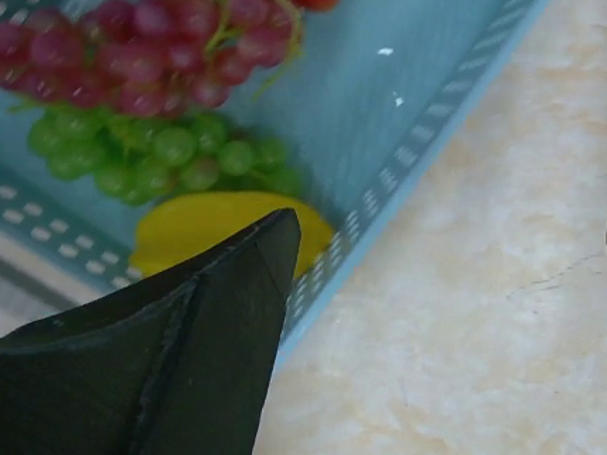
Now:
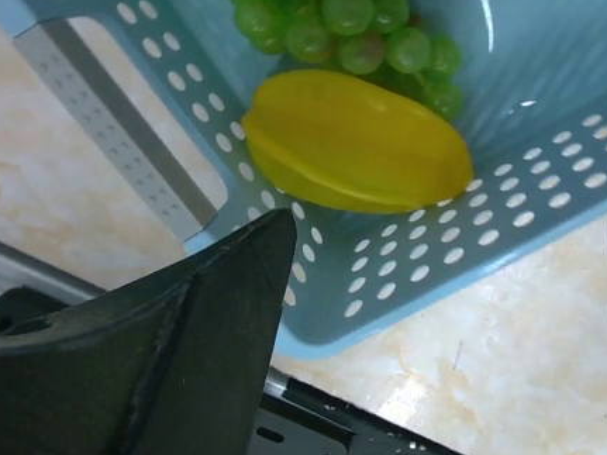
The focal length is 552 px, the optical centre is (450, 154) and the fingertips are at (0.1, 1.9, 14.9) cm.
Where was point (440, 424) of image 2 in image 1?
out of view
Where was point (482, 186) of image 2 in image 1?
[339, 236]
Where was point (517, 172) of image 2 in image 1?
[359, 214]
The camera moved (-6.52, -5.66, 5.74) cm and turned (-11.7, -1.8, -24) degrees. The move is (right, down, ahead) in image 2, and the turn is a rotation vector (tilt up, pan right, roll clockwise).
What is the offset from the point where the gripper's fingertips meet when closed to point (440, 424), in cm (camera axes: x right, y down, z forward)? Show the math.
Match in image 1: out of view, so can't triangulate
Estimated depth ≈ 32.0 cm
Right of the camera = (x - centre x) * depth / focal length = (440 - 450) * 32.0 / 552 = -0.6 cm
Down from the camera = (y - centre y) * depth / focal length = (424 - 154) * 32.0 / 552 = 15.7 cm
Offset = (right, down, depth) - fingertips = (-0.6, 15.7, 32.0) - (0.1, 1.9, 14.9) = (-0.7, 13.8, 17.1) cm
Is that point where the fingertips would close? no
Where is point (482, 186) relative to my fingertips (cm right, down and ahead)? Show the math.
Match in image 1: (339, 236)
Lens distortion: small
Corrected for the turn = (339, 236) rotated by (11.7, 1.8, 24) degrees = (356, 78)
Disparity in x = 356 - 482 = -126 px
Pixels from centre = 356 - 450 = -94 px
Depth = (focal length * move right - pixels from centre * move ahead) / disparity = (552 * (-6.52) - (-94) * 5.74) / (-126) = (-3599.04 - (-539.56)) / (-126) = -3059.48 / (-126) = 24.3 cm
Right of the camera = (x - centre x) * depth / focal length = (482 - 450) * 24.3 / 552 = 1.4 cm
Down from the camera = (y - centre y) * depth / focal length = (186 - 154) * 24.3 / 552 = 1.4 cm
Offset = (right, down, depth) - fingertips = (1.4, 1.4, 24.3) - (0.1, 1.9, 14.9) = (1.3, -0.5, 9.4) cm
Is that point where the fingertips would close? no
